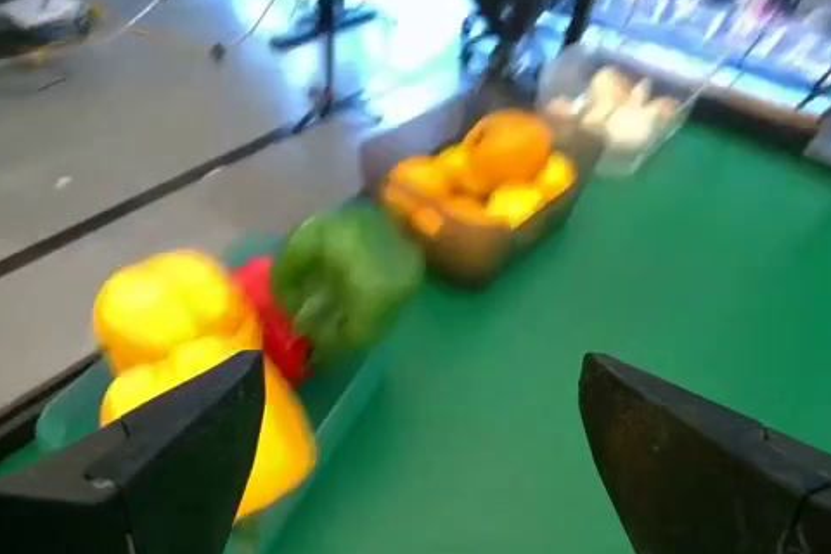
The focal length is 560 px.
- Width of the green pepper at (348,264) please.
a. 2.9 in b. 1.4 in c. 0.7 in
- a
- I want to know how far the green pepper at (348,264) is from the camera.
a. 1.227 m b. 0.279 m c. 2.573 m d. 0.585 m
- b
